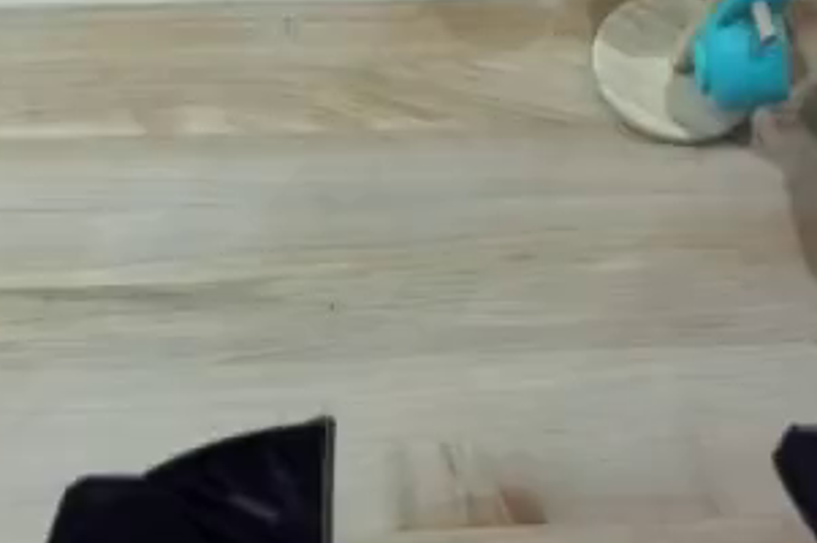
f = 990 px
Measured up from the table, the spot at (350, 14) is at 0.0 cm.
